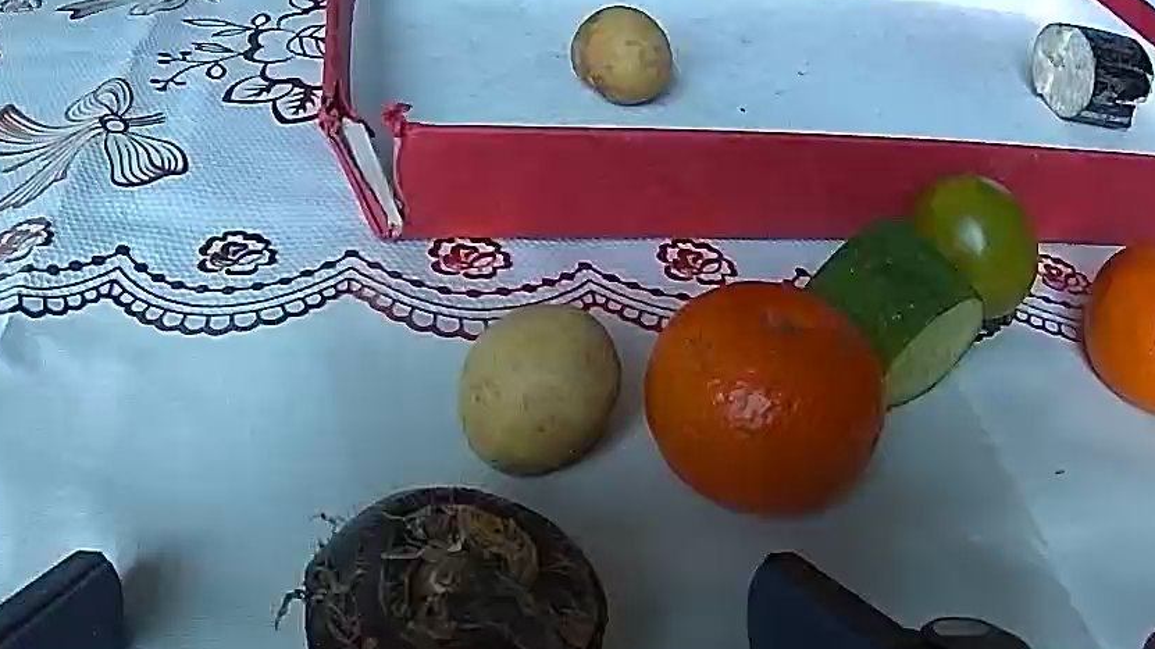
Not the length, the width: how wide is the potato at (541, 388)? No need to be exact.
1 in.
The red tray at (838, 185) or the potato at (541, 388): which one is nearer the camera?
The potato.
